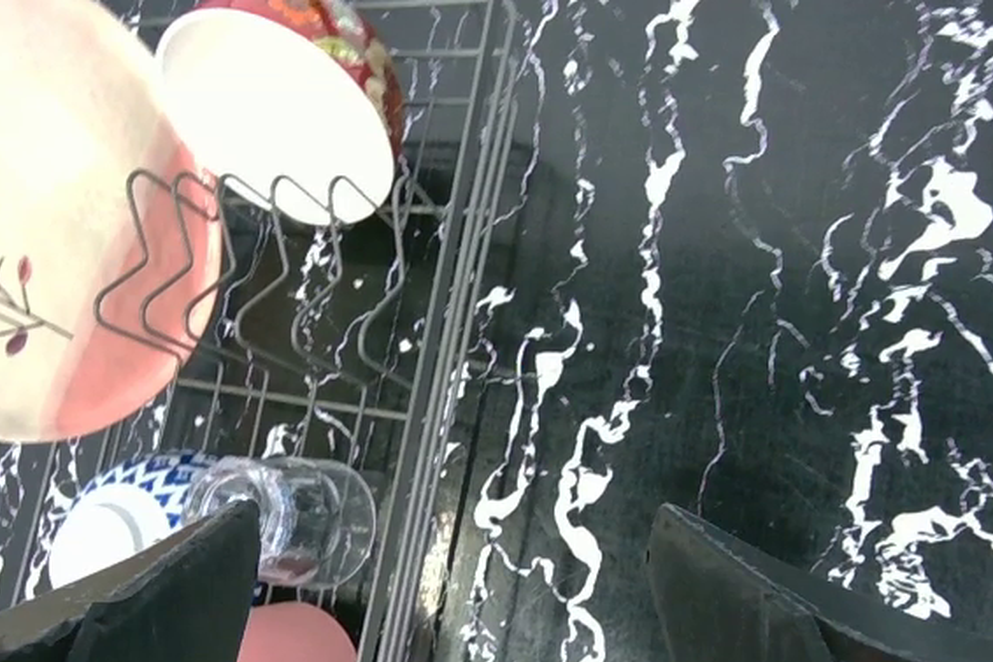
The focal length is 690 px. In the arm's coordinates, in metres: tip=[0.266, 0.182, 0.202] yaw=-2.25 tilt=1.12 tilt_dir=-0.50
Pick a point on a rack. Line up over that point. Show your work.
Rack: pixel (355, 385)
Going straight down, the gripper lands at: (590, 551)
Error right in the image ~ -0.122 m
Error up in the image ~ 0.093 m
Image right, in the arm's axes = (cos(yaw), sin(yaw)) = (cos(-2.25), sin(-2.25)) = (-0.628, -0.778)
Image up, in the arm's axes = (-sin(yaw), cos(yaw)) = (0.778, -0.628)
Move = error right * image right + error up * image up = -0.122 * (-0.628, -0.778) + 0.093 * (0.778, -0.628) = (0.149, 0.037) m
New position = tip + move = (0.266, 0.182) + (0.149, 0.037) = (0.415, 0.219) m
Length of the move = sqrt(0.149**2 + 0.037**2) = 0.154 m
Lined up before the move (within 0.02 m)? 0.154 >= 0.02, so no
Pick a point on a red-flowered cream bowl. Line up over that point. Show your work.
Red-flowered cream bowl: pixel (281, 86)
Going straight down, the gripper lands at: (590, 551)
Error right in the image ~ -0.104 m
Error up in the image ~ 0.196 m
Image right, in the arm's axes = (cos(yaw), sin(yaw)) = (cos(-2.25), sin(-2.25)) = (-0.628, -0.778)
Image up, in the arm's axes = (-sin(yaw), cos(yaw)) = (0.778, -0.628)
Move = error right * image right + error up * image up = -0.104 * (-0.628, -0.778) + 0.196 * (0.778, -0.628) = (0.218, -0.042) m
New position = tip + move = (0.266, 0.182) + (0.218, -0.042) = (0.484, 0.140) m
Length of the move = sqrt(0.218**2 + (-0.042)**2) = 0.222 m
Lined up before the move (within 0.02 m)? 0.222 >= 0.02, so no
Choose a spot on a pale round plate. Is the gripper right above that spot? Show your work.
Pale round plate: pixel (23, 104)
Going straight down, the gripper lands at: (590, 551)
Error right in the image ~ -0.217 m
Error up in the image ~ 0.195 m
Image right, in the arm's axes = (cos(yaw), sin(yaw)) = (cos(-2.25), sin(-2.25)) = (-0.628, -0.778)
Image up, in the arm's axes = (-sin(yaw), cos(yaw)) = (0.778, -0.628)
Move = error right * image right + error up * image up = -0.217 * (-0.628, -0.778) + 0.195 * (0.778, -0.628) = (0.288, 0.046) m
New position = tip + move = (0.266, 0.182) + (0.288, 0.046) = (0.554, 0.228) m
Length of the move = sqrt(0.288**2 + 0.046**2) = 0.292 m
Lined up (within 0.02 m)? 0.292 >= 0.02, so no
